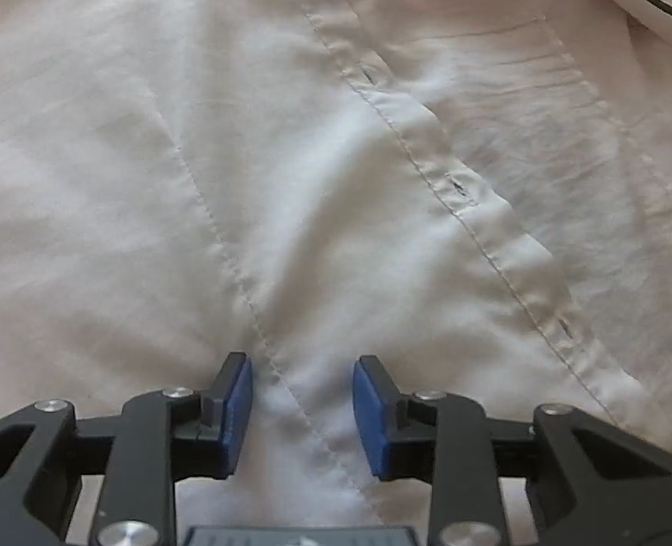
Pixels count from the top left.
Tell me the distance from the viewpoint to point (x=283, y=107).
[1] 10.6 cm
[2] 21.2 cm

2

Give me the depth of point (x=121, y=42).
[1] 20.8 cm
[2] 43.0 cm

1

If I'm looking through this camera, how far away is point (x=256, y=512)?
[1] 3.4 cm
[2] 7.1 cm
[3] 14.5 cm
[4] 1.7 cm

3

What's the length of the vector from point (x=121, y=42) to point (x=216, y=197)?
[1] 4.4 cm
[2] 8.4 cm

2

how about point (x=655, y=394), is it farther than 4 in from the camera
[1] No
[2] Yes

2

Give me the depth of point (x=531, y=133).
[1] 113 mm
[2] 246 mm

2

